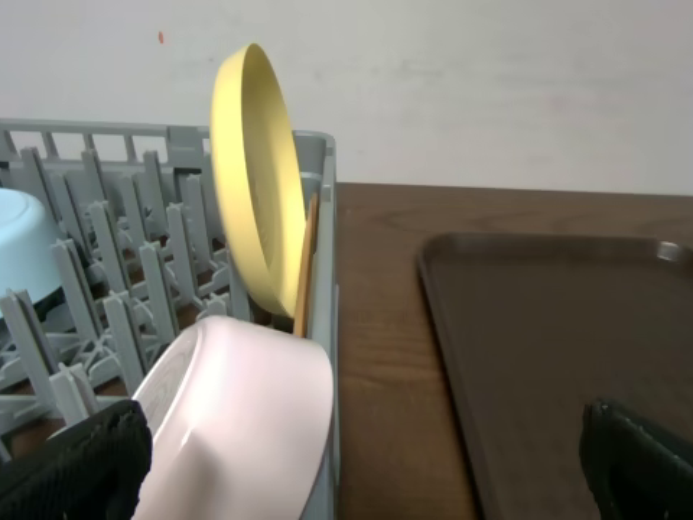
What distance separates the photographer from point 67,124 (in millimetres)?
468

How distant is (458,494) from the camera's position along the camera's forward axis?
0.255 m

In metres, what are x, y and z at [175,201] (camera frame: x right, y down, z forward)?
(-0.180, -0.062, 0.499)

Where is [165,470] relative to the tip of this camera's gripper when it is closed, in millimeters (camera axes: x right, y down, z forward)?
(-57, 30, 49)

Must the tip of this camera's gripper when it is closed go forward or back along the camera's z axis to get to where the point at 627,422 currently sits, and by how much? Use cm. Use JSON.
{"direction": "back", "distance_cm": 1.8}

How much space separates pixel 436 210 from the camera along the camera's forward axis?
0.557m

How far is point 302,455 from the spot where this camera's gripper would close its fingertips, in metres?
0.063

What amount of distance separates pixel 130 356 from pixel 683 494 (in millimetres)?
257

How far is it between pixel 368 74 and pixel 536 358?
37.1cm

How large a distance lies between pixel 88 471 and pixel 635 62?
2.140ft

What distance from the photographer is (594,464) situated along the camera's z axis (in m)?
0.085

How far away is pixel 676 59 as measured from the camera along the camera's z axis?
533mm

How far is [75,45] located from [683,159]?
29.88 inches

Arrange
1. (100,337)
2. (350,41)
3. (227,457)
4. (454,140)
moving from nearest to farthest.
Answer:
(227,457) < (100,337) < (350,41) < (454,140)

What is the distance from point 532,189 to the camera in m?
0.618

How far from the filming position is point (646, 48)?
52.7 cm

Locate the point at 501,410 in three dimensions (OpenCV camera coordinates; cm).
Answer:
(10.2, 9.9, 30.4)

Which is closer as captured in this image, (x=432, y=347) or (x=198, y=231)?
(x=432, y=347)

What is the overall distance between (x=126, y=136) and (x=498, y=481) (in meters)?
0.454

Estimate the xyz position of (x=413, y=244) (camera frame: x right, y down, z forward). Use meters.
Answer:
(0.070, -0.016, 0.486)

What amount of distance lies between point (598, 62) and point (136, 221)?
541mm

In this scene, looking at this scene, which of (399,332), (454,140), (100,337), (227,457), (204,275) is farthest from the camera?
(454,140)

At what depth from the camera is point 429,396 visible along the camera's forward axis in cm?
31.3

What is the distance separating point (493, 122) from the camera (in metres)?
0.573

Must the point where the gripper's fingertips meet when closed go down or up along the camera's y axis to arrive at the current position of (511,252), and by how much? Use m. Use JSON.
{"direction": "up", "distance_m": 0.042}

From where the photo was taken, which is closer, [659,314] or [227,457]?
[227,457]

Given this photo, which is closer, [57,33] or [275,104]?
[275,104]
